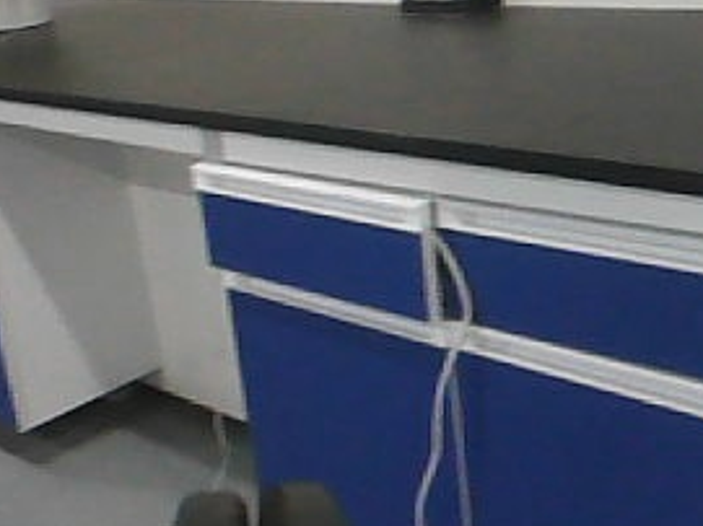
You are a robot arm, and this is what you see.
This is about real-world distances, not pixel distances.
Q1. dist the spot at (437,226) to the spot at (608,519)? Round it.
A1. about 0.4 m

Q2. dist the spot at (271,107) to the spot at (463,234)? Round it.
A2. about 0.3 m

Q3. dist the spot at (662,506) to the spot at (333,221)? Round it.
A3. about 0.5 m

